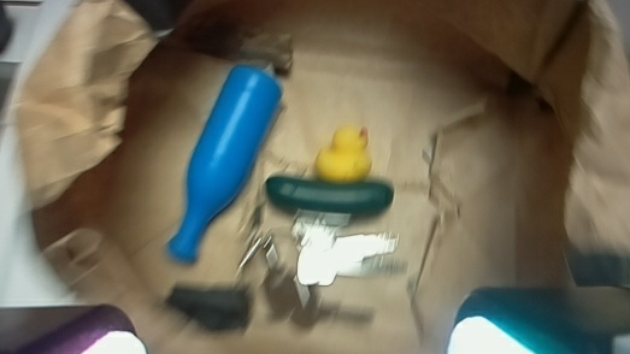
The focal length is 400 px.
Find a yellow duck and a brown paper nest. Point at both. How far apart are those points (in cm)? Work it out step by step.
Yellow duck: at (343, 154), depth ≈ 22.3 cm
Brown paper nest: at (70, 99), depth ≈ 15.4 cm
Offset in the image plane ≈ 12.0 cm
Depth offset = 22.3 − 15.4 = 6.9 cm
Straight-line distance = √(offset in the image plane² + depth offset²) = √(12.0² + 6.9²) = 13.8 cm
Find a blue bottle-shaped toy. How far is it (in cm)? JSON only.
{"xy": [221, 157], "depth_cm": 21.3}
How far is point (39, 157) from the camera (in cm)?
14.8
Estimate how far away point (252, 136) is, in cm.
21.9
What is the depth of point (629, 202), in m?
0.14
